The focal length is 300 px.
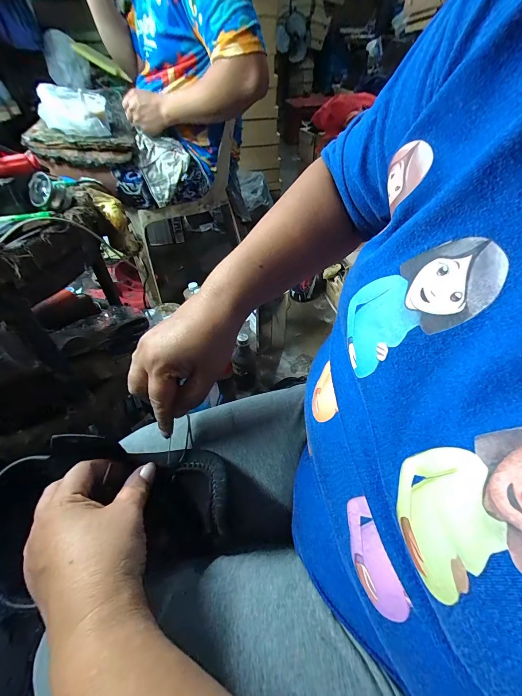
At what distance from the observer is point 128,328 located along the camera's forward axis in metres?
0.56

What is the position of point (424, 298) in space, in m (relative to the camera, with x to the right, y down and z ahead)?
(0.082, -0.025, 0.150)

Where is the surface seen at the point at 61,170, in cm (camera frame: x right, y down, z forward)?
(-48.9, -43.4, 73.4)

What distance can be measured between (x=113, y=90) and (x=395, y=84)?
167.8 centimetres

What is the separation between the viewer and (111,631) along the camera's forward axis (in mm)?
150

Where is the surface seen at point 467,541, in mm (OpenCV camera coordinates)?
(70, 65, 102)

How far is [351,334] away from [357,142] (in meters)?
0.18

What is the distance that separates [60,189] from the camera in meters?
0.44

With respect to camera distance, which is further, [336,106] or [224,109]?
[336,106]

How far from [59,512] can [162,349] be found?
0.13 meters

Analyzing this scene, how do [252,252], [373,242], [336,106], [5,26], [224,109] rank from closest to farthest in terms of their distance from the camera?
[373,242]
[252,252]
[224,109]
[336,106]
[5,26]

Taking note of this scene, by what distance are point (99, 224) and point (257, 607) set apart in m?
0.53

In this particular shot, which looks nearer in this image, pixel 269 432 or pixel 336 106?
pixel 269 432

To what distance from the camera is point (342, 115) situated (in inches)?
36.21

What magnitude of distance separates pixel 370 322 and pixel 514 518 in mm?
103

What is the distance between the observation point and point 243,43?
1.965 ft

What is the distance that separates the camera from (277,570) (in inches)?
9.59

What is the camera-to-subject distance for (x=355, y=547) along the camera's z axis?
0.552 feet

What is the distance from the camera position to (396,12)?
176.9 cm

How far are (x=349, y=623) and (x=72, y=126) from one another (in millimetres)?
1023

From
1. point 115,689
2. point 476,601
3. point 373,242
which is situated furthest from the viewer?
point 373,242

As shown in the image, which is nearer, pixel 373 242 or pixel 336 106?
pixel 373 242

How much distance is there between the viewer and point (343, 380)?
199 millimetres
